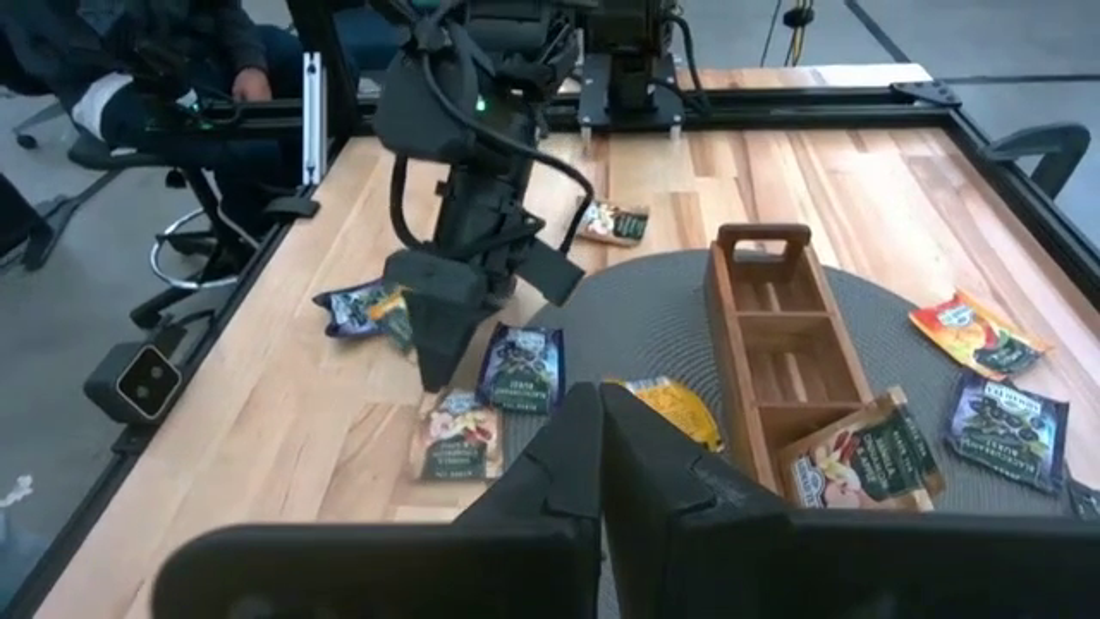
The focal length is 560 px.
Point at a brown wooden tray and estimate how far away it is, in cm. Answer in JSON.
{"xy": [793, 379], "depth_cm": 39.8}
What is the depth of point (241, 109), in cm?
75.4
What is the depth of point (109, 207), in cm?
220.1
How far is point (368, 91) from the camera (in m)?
0.77
